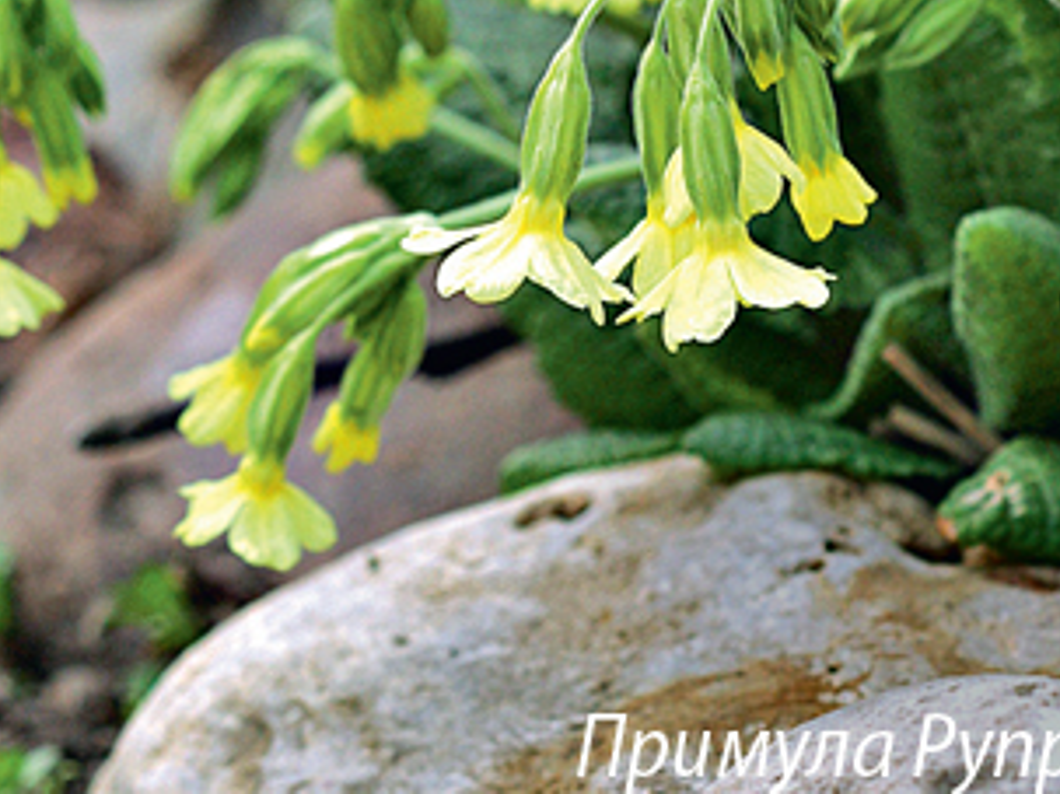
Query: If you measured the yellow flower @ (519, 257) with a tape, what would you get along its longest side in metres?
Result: Approximately 0.027 m.
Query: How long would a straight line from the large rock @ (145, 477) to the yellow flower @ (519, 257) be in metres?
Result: Approximately 0.217 m.
